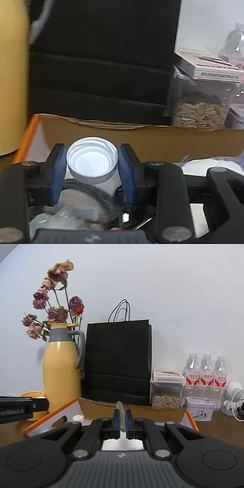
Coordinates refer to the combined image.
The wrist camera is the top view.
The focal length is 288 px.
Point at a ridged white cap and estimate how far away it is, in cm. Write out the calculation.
Location: (92, 159)
Opposite edges: (92, 137), (92, 184)
Apparent span = 184 - 137 = 47 px
Real span ≈ 2.5 cm
Distance = focal length * real span / apparent span = 288 * 2.5 / 47 = 15.3 cm
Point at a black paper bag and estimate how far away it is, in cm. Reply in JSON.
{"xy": [107, 31], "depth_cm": 47.1}
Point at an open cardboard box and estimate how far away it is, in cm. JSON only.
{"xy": [145, 139], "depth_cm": 38.5}
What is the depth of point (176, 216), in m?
0.067
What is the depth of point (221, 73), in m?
0.422
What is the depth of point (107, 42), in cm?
47.5
